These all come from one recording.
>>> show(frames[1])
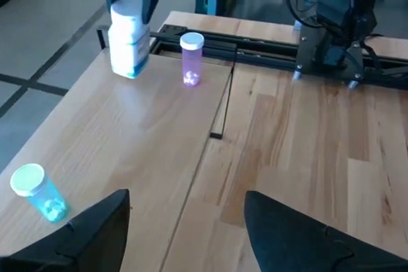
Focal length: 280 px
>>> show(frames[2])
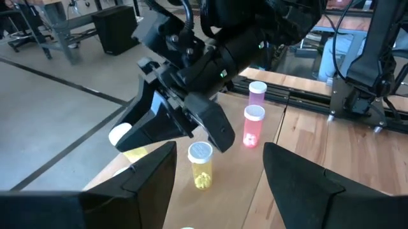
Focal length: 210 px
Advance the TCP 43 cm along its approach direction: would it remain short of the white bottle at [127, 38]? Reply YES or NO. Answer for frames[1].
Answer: NO
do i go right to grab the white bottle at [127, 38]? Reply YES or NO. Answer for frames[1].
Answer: NO
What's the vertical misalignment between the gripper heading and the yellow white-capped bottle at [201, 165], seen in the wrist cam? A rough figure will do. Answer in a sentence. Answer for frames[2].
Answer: In the wrist view, the vertical jog that puts the tool tip in line with the yellow white-capped bottle at [201, 165] is 7 cm down.
